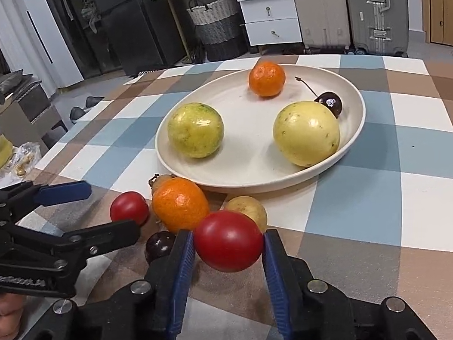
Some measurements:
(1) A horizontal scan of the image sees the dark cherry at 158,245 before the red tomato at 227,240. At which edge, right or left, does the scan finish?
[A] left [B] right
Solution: B
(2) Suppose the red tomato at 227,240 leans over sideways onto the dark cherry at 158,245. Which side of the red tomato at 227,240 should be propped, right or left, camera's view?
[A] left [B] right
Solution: A
